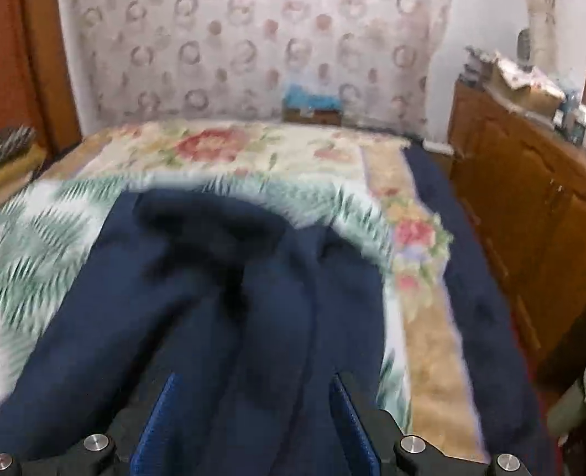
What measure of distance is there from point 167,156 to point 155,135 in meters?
0.249

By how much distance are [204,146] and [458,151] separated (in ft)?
4.949

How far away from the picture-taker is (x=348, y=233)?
0.299 m

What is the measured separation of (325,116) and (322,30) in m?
0.549

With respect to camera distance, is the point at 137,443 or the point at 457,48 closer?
the point at 137,443

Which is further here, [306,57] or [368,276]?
[306,57]

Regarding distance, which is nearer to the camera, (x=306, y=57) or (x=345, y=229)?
(x=345, y=229)

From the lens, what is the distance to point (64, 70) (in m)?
1.705

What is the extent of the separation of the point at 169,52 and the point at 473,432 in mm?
2238

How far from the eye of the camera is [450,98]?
187.0cm

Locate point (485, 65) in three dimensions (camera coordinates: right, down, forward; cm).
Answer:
(103.5, -94.9, 143.8)

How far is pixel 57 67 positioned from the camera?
1.610 m

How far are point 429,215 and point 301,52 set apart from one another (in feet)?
4.663

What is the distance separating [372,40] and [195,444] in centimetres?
208.3

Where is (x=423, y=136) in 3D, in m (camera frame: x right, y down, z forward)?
(0.842, -0.669, 2.016)

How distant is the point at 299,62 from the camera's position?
183.5cm

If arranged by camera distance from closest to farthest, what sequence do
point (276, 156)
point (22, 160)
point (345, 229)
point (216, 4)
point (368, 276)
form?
point (368, 276) < point (345, 229) < point (22, 160) < point (276, 156) < point (216, 4)

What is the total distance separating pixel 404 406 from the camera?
0.173m

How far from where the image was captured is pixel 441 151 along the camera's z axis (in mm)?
1937

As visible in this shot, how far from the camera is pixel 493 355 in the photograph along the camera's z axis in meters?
0.513

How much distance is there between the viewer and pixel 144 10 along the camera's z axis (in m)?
1.607

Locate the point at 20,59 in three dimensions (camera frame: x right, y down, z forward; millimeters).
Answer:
(-1019, -772, 886)

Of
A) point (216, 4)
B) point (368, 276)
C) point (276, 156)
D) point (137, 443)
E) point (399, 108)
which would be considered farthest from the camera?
point (399, 108)
